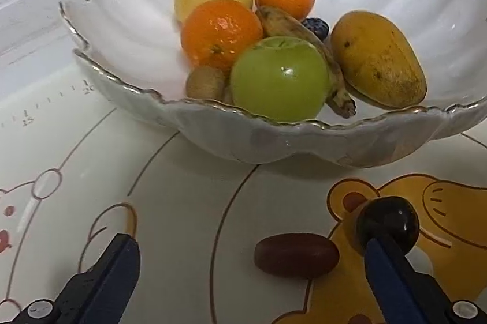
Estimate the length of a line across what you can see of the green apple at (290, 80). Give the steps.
Actual size ≈ 4.6 cm
Endpoints: (237, 61), (327, 94)
Size in pixels = √((327 - 237)² + (94 - 61)²) = 96 px
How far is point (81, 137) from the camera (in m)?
0.196
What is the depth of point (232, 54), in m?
0.187
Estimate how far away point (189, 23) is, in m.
0.190
